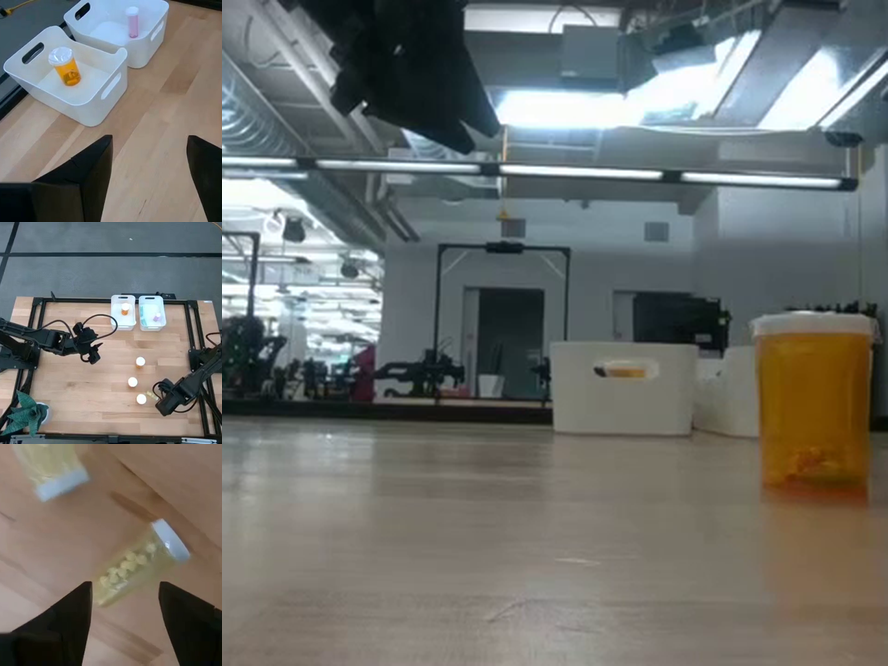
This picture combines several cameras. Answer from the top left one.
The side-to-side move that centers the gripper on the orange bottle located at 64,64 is 13.1 cm to the left.
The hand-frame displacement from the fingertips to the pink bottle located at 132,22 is 0.8 cm to the left, 9.5 cm up and 39.5 cm forward.
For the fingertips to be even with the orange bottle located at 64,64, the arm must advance 27.2 cm.
